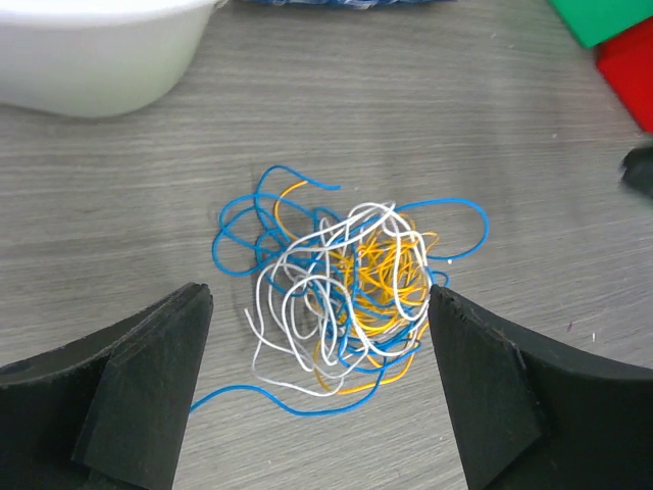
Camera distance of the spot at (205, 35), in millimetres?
247 mm.

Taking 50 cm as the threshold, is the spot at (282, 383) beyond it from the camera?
No.

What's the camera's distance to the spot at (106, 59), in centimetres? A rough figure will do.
15 cm.

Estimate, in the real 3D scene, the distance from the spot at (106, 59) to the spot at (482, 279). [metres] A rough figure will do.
0.29 m.

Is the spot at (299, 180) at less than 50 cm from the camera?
Yes.

